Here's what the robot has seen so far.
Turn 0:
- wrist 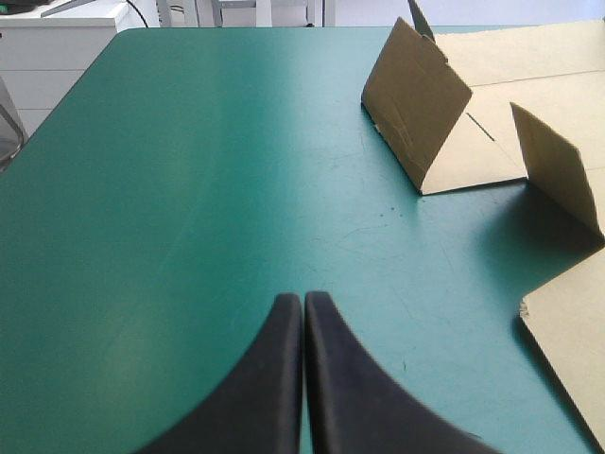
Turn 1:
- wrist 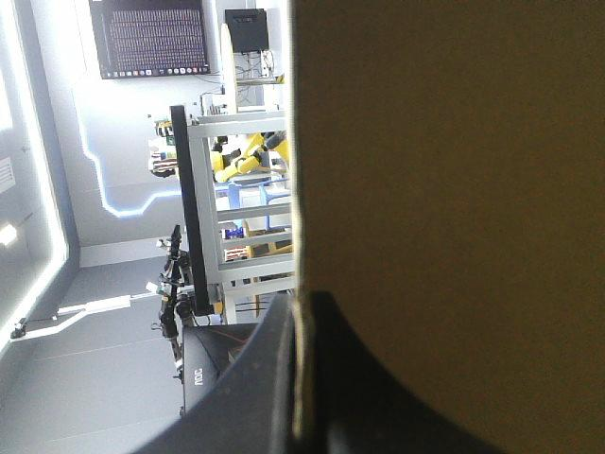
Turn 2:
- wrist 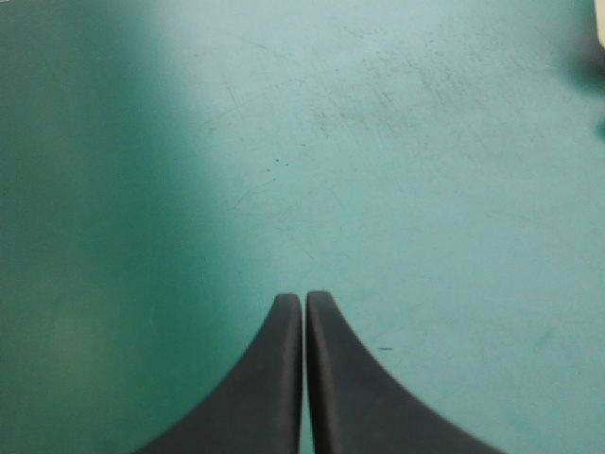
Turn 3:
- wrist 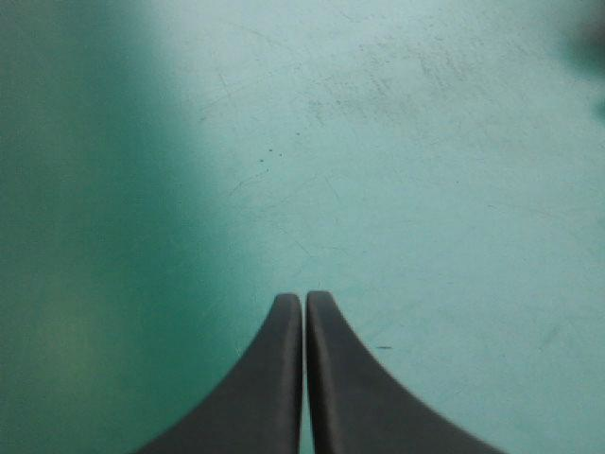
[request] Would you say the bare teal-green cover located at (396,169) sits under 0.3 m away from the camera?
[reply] Nope
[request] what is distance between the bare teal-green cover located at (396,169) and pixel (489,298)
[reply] Approximately 0.123 m
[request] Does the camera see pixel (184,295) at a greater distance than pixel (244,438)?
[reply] Yep
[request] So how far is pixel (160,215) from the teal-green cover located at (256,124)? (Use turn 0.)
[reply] Approximately 0.166 m
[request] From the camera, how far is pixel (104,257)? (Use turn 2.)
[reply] Approximately 0.366 m
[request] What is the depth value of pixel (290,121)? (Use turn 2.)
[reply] Approximately 0.451 m
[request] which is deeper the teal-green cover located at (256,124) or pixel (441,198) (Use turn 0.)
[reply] The teal-green cover located at (256,124)
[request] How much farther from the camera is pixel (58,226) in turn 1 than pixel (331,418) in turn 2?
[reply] 4.738 m
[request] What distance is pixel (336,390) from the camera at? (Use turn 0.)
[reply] Approximately 0.074 m
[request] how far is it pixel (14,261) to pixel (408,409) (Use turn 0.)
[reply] Approximately 0.384 m
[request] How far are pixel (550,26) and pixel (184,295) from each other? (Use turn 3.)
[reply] Approximately 0.442 m
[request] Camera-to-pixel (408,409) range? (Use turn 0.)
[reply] Approximately 0.069 m
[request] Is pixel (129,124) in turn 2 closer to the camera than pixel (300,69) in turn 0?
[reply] Yep
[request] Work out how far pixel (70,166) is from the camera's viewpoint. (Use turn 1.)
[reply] Approximately 4.998 m
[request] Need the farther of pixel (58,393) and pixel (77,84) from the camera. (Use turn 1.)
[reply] Pixel (77,84)
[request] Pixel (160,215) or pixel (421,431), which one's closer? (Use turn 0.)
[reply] Pixel (421,431)
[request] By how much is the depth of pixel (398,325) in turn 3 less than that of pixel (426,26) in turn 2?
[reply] 0.237 m
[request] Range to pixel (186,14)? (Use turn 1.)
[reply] Approximately 5.086 m
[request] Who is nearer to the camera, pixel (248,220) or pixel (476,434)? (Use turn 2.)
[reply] Pixel (476,434)
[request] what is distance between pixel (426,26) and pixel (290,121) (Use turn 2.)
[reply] Approximately 0.213 m
